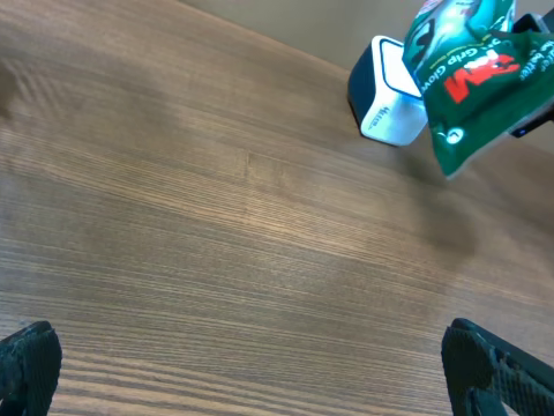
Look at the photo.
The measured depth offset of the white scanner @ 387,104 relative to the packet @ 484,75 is 129 mm.
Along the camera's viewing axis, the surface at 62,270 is 233 mm out.
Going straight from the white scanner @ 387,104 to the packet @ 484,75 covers 138 mm.
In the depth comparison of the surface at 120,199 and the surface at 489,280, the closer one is the surface at 120,199.
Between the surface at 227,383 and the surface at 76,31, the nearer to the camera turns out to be the surface at 227,383.
